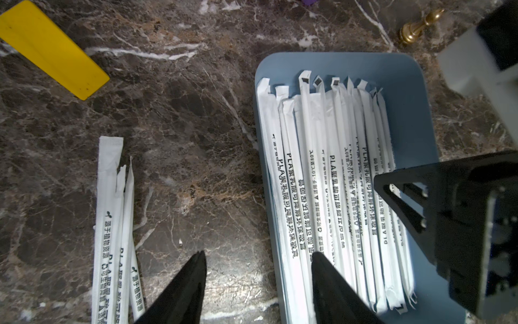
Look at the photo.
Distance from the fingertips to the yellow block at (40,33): 8 inches.
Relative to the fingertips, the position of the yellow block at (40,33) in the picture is higher.
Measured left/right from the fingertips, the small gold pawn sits 8 inches right.
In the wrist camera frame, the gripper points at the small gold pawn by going up.
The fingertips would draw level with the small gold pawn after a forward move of 8 inches.
